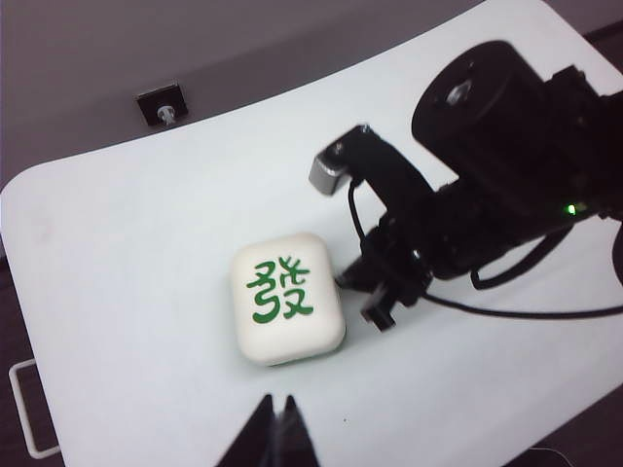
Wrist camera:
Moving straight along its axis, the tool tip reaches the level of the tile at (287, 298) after nine inches.
